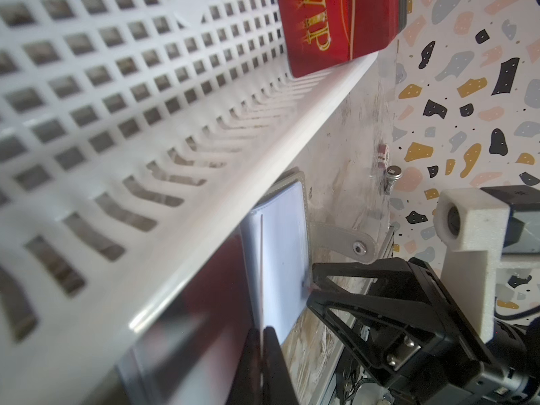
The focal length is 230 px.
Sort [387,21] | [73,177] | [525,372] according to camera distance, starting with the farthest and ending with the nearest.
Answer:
[525,372] → [387,21] → [73,177]

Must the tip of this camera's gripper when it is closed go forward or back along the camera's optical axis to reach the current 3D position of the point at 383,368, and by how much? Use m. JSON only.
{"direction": "forward", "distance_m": 0.069}

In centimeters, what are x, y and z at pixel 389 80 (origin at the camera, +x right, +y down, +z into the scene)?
(20.6, -19.6, 40.9)

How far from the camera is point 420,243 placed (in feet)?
1.937

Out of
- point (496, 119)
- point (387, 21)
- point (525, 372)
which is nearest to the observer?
point (387, 21)

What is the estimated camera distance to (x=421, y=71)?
49.1 cm

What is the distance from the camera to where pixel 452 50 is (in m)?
0.458

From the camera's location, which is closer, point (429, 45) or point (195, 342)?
point (195, 342)

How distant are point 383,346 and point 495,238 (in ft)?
0.315

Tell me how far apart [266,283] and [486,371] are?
0.435 feet

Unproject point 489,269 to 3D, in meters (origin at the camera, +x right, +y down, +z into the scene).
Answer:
(0.127, 0.037, 0.136)

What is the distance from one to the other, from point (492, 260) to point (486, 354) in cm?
5.4

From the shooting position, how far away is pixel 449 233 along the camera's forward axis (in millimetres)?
154

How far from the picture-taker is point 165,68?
0.272 ft

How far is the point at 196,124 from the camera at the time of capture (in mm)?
96

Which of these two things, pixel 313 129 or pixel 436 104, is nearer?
pixel 313 129

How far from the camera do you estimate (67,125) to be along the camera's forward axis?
0.061 metres

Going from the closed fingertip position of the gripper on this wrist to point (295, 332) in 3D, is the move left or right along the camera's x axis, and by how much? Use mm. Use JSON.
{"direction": "right", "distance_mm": 25}

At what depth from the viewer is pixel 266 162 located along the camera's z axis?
73mm

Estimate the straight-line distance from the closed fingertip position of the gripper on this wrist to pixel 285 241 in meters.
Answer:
0.065

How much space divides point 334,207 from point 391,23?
15.2 cm

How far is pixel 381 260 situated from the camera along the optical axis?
0.199m

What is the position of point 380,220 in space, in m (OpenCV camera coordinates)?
(0.214, 0.034, 0.451)

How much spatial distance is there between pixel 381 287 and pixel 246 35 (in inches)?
7.72

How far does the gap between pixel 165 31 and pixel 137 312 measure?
0.087 meters

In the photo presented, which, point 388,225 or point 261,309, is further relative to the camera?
point 388,225

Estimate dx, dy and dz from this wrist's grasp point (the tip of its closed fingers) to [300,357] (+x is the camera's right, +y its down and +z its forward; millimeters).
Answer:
(31, 77, 109)
